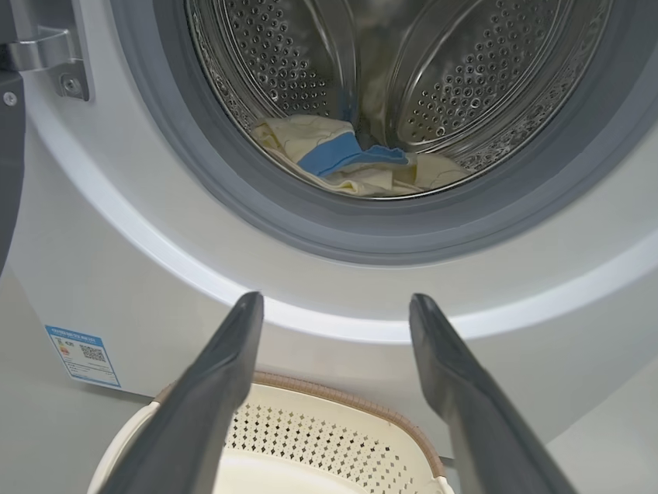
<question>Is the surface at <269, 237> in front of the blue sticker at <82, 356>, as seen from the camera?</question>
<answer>Yes.</answer>
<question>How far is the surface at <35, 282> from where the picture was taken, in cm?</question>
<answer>Approx. 35.7cm.</answer>
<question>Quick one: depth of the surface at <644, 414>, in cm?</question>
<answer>Approx. 61.1cm.</answer>
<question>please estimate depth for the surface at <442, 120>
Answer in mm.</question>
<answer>Approx. 564mm.</answer>
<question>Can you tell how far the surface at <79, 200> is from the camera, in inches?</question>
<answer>Approx. 11.0in.</answer>
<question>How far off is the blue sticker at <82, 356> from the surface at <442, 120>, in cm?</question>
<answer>Approx. 56.7cm.</answer>
